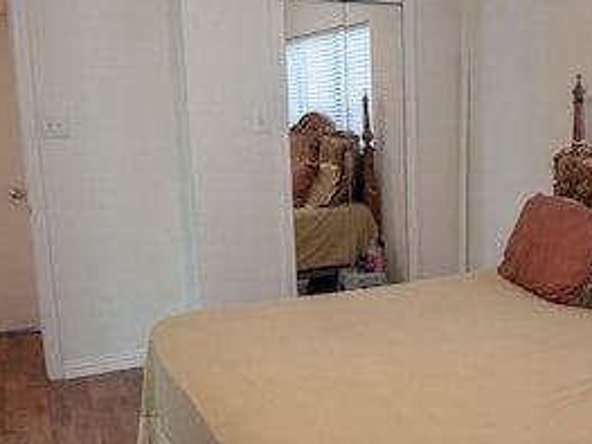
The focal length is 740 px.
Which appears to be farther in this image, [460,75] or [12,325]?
[12,325]

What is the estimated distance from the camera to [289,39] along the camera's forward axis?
4.17 metres

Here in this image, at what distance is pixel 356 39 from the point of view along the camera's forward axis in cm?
432

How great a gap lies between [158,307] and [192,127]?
43.4 inches

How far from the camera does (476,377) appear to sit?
6.35 ft

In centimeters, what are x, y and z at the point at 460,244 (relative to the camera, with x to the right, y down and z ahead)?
(105, 14, 460)

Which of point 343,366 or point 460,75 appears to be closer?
point 343,366

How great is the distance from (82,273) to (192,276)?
0.57 m

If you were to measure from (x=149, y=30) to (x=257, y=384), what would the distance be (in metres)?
2.77

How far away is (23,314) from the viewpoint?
210 inches

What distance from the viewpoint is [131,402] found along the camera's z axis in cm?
388

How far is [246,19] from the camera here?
4065mm

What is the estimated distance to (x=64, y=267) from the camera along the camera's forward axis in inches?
169

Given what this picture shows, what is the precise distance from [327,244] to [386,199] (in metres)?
0.45

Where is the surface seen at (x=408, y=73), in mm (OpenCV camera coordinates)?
(680, -886, 4407)

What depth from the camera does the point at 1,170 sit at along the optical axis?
17.1 feet

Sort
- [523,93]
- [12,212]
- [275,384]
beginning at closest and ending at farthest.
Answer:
[275,384] < [523,93] < [12,212]

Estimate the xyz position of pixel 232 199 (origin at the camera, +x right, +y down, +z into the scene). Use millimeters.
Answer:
(-311, -116, 4145)

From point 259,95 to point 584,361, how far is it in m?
2.60

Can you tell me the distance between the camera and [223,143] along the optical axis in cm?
410

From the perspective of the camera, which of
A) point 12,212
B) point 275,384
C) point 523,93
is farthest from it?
point 12,212

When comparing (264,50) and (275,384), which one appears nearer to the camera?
(275,384)

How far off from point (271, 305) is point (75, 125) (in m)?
1.89
